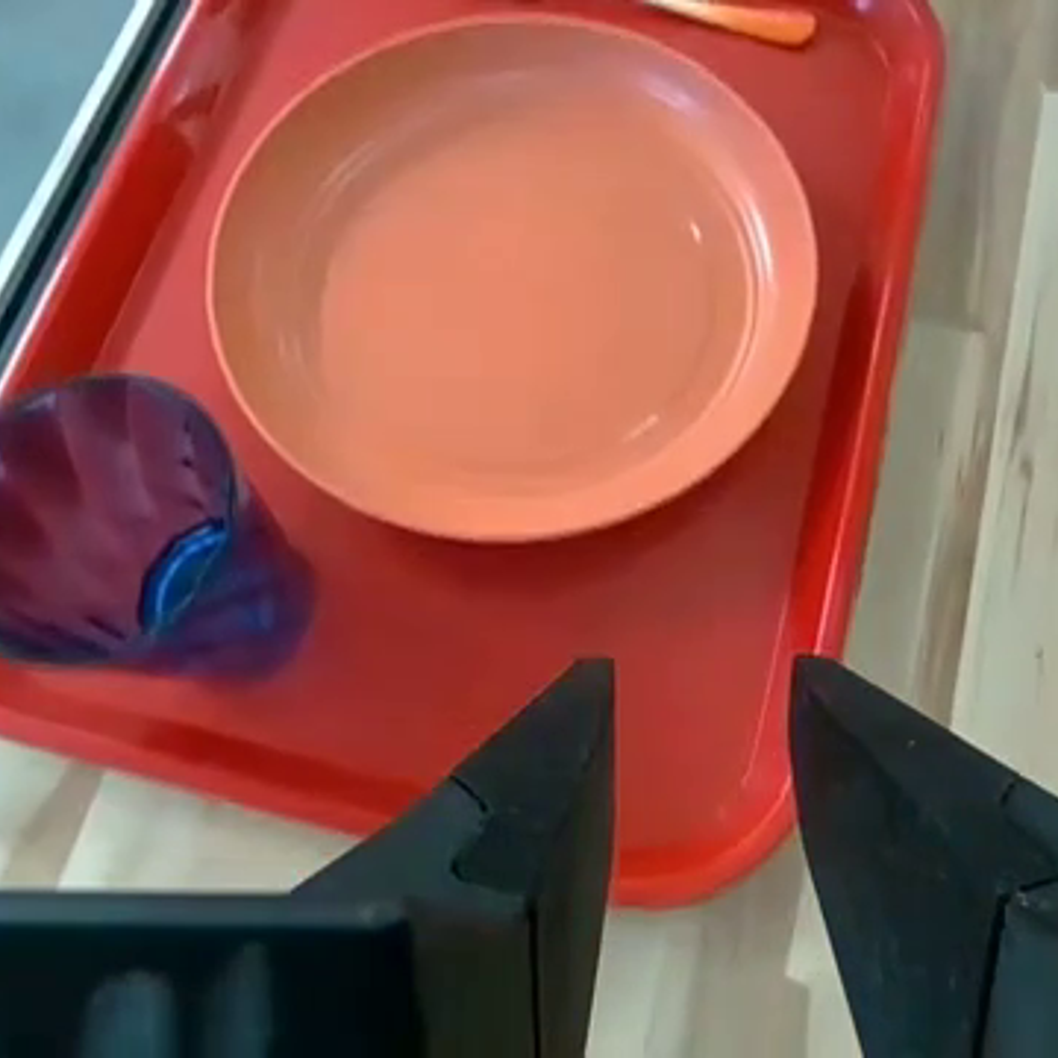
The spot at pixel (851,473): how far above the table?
Approximately 19 millimetres
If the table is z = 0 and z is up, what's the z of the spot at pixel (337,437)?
Approximately 20 millimetres
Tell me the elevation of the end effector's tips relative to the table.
Approximately 263 millimetres
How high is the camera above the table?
Approximately 373 millimetres
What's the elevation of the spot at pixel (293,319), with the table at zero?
Approximately 17 millimetres
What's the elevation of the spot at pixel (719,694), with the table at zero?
Approximately 0 millimetres
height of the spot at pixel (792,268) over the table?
Approximately 33 millimetres
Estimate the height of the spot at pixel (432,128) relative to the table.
Approximately 15 millimetres
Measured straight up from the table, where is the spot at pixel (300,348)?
Approximately 16 millimetres
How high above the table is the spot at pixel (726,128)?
Approximately 33 millimetres
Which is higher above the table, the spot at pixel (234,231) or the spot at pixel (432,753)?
The spot at pixel (234,231)
